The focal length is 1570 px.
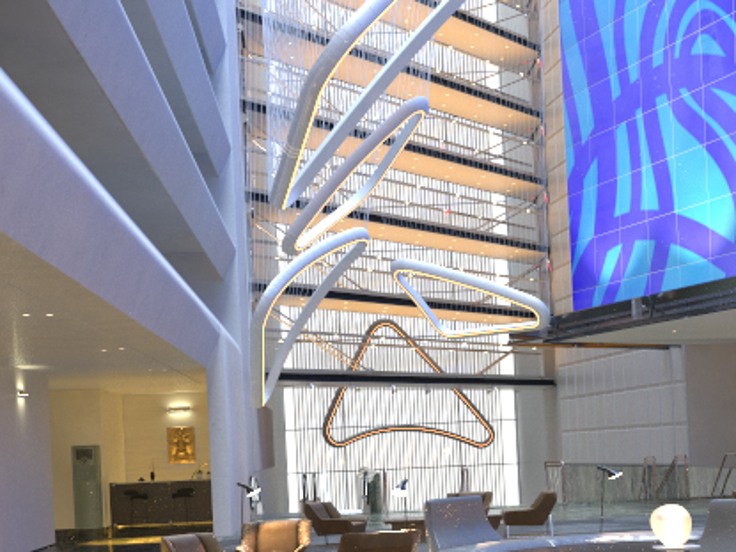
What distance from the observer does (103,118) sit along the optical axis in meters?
23.6

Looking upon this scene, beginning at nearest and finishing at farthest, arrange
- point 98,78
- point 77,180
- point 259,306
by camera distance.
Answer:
1. point 77,180
2. point 98,78
3. point 259,306

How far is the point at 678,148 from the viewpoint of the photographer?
36861 mm

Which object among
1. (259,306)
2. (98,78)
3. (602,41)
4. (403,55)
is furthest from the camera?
(602,41)

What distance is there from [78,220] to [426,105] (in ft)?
54.1

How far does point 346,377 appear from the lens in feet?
159

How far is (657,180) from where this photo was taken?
3776 centimetres

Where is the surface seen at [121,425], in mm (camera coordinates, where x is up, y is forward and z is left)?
(-4071, 42717, 6751)

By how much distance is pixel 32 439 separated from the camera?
97.8ft

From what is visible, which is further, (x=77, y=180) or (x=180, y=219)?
(x=180, y=219)

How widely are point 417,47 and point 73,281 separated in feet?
46.9

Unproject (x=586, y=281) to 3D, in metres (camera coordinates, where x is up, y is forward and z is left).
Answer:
(-0.16, 41.27, -5.67)

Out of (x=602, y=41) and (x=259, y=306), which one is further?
(x=602, y=41)

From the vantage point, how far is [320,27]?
1931 inches

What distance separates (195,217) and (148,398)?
46.2ft

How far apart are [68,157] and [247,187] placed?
31307 millimetres

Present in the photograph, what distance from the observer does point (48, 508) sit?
3101cm

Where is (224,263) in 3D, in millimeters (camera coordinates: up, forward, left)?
(284, 37904, 3453)

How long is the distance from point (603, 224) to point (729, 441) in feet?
31.8

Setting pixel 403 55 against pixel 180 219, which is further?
pixel 180 219

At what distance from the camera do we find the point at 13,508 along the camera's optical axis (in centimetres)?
2757

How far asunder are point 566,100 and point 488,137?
50.8 ft

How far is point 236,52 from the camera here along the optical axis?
44.5 m
